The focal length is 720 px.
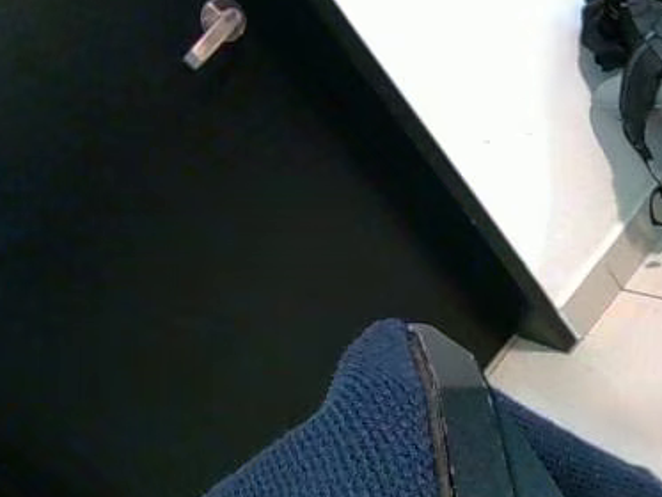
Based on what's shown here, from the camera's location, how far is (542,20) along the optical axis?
119.4cm

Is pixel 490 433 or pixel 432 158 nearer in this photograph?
pixel 490 433

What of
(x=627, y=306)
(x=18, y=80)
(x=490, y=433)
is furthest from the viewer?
(x=627, y=306)

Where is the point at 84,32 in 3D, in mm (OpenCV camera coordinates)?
(-333, -292, 981)

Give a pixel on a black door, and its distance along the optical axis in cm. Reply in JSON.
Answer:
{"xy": [47, 157], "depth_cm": 97.3}

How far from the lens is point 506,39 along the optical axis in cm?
116.8

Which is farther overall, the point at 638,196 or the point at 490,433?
the point at 638,196

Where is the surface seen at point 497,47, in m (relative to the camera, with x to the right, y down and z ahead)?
(0.271, -0.328, 1.163)

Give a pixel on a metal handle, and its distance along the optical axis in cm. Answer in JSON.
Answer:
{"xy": [210, 31], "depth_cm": 105.2}

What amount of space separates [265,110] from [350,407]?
1058 millimetres

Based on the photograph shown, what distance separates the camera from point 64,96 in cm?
97.6

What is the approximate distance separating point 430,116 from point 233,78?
1.013ft

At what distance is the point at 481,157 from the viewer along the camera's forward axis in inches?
46.45

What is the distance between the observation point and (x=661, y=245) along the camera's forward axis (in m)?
1.354

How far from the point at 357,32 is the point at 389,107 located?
118mm

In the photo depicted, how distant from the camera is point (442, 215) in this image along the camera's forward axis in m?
1.205

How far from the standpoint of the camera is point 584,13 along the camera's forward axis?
3.914 feet

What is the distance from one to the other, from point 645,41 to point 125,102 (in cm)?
78.7

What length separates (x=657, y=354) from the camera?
46.69 inches
